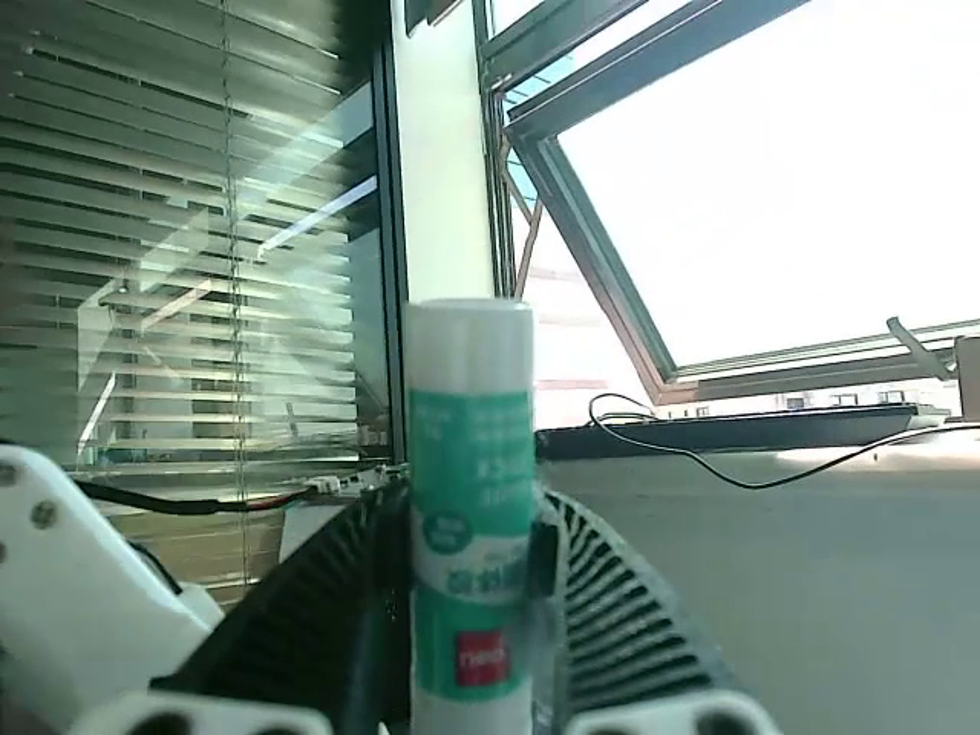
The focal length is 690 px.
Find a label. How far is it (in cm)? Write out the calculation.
Pixel: (470, 443)
Edge pixels: (470, 396), (476, 699)
Span in the image = sqrt((476 - 470)^2 + (699 - 396)^2) = 303 px
Physical span ≈ 5.2 cm
Distance = focal length * physical span / span in the image = 690 * 5.2 / 303 = 11.8 cm
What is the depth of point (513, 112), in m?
0.96
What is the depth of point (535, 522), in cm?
11.6
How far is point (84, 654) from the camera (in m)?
0.14
